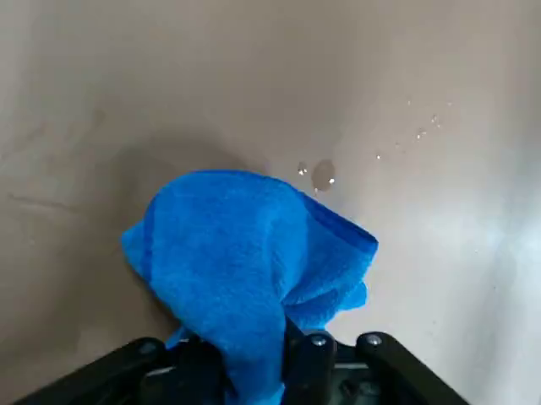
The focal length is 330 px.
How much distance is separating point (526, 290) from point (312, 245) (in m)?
0.394

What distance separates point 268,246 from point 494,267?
317mm

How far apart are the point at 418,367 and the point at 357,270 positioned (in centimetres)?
6.4

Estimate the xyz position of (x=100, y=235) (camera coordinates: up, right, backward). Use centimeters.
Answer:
(-1.1, -6.6, -12.5)

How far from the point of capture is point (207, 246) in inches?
4.56

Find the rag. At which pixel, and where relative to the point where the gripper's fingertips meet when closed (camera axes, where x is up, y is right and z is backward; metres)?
(246, 245), offset (0.037, -0.001, 0.039)

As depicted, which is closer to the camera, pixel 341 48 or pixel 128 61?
pixel 128 61

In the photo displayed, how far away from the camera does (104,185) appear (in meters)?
0.123

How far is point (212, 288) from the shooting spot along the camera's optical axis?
0.362 feet

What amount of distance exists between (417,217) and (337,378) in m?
0.177

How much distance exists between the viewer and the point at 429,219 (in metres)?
0.254

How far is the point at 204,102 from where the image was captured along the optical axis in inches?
5.54

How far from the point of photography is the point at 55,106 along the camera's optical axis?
0.112m

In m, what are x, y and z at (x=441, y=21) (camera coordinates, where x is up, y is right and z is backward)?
(0.130, 0.119, -0.227)

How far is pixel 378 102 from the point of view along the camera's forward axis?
0.202 meters

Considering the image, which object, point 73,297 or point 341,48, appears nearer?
point 73,297

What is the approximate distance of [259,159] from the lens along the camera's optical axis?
160 millimetres
